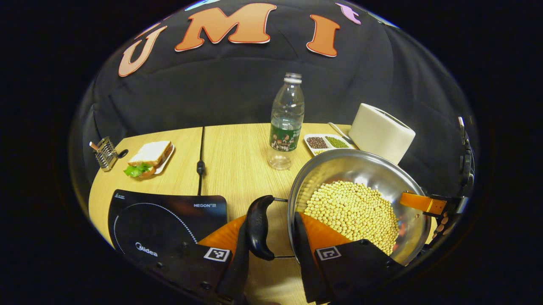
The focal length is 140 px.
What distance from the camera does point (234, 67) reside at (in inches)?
14.69

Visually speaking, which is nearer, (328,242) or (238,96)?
(328,242)

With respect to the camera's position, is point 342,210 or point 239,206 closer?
point 342,210

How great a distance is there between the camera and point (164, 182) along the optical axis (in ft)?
0.726

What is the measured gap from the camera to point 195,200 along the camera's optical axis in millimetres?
160

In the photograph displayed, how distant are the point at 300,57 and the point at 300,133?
351 mm

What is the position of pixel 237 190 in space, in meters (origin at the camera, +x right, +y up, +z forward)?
(-0.063, -0.078, 0.239)

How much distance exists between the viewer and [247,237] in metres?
0.093

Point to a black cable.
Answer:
[200, 165]

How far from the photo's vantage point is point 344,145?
1.239ft

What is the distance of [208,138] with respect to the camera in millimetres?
380

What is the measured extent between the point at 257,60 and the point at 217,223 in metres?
0.532

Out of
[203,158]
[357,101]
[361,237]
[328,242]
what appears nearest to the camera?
[328,242]

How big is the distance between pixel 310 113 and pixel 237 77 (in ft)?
1.235

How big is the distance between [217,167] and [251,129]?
21.3 cm

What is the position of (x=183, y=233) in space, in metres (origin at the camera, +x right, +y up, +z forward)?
(-0.102, -0.106, 0.106)

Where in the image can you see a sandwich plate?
(148, 157)

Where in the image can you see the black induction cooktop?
(160,216)

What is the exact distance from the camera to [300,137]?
0.418 meters

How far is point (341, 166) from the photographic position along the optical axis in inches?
8.19

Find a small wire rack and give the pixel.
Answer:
[104,153]

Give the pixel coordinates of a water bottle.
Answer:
(284, 127)
